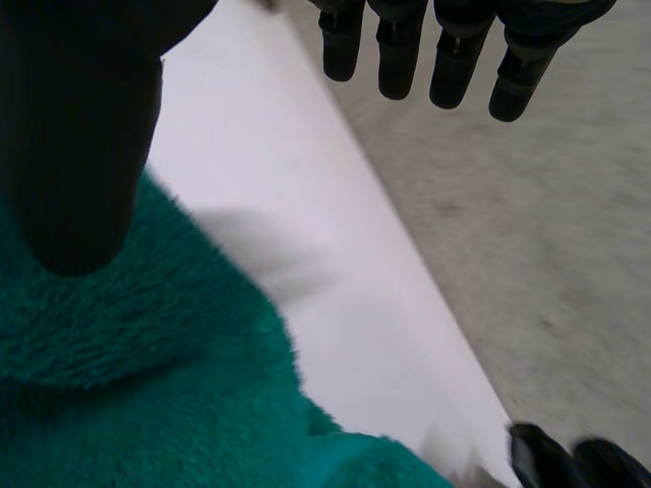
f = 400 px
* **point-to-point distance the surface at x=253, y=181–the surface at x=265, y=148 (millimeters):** 59
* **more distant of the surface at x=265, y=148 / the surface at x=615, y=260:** surface at x=615, y=260
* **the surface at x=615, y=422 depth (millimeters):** 507
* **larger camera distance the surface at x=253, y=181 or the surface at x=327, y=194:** surface at x=327, y=194
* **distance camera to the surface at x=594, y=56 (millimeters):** 486
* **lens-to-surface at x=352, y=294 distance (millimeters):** 371
